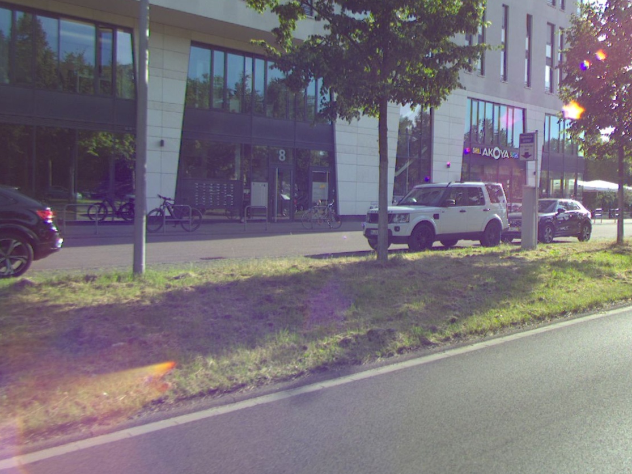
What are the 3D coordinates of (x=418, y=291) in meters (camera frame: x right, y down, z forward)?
(1.52, 0.77, 8.27)

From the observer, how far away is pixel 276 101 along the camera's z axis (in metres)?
51.7

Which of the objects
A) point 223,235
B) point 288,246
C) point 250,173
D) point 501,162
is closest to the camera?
point 288,246

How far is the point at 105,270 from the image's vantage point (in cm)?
1053

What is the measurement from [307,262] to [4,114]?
1335 cm

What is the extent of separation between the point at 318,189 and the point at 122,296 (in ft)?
61.0

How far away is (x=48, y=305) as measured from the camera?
23.7 ft

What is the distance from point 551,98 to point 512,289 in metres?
31.4

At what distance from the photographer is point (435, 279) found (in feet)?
30.9

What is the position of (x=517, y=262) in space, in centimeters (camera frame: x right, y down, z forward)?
(424, 53, 1145)

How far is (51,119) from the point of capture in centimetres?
1983

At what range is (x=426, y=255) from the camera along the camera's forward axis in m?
12.2

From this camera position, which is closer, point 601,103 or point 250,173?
point 601,103

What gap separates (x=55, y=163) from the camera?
1996 cm

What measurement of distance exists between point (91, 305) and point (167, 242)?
8756 millimetres

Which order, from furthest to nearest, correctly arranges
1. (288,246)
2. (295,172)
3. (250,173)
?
1. (250,173)
2. (295,172)
3. (288,246)

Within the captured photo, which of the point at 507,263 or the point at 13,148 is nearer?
the point at 507,263

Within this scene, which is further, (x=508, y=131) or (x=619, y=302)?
(x=508, y=131)

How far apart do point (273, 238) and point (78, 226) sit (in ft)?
22.5

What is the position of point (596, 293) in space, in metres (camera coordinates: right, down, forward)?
(4.26, 0.83, 8.20)

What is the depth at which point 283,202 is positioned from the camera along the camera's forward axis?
88.7 ft

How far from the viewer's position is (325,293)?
831 cm

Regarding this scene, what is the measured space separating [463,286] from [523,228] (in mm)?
6743
